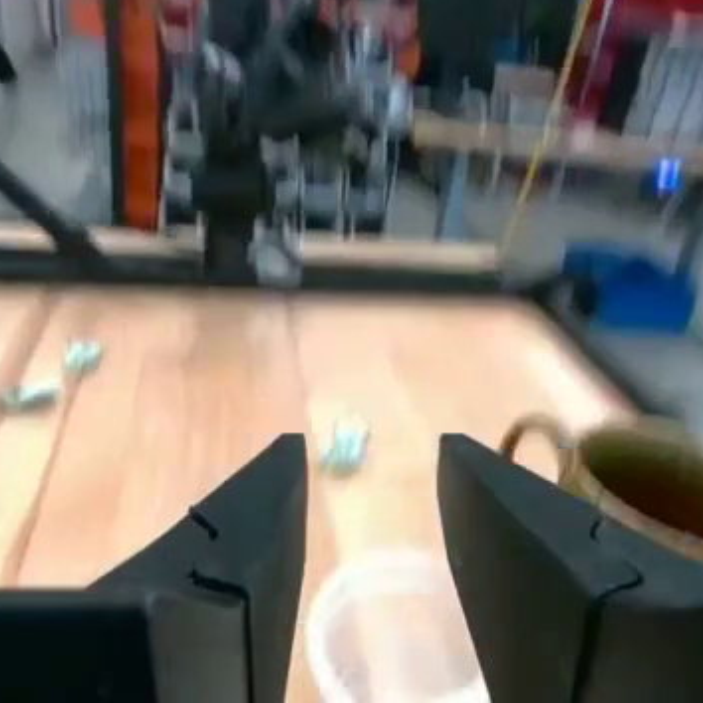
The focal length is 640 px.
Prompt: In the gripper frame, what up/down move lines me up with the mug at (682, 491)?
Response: down by 13.6 cm

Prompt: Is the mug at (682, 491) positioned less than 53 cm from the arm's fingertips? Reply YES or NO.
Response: YES

